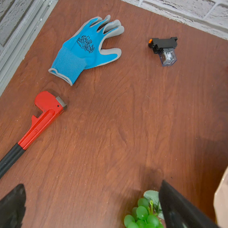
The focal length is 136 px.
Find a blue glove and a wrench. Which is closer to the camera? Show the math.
Blue glove: pixel (82, 47), depth: about 33.6 cm
Wrench: pixel (33, 129), depth: about 26.8 cm
Compare the depths: 26.8 < 33.6
Closer: wrench
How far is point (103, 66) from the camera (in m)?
0.34
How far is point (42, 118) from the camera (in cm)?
27.4
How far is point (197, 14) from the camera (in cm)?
39.4
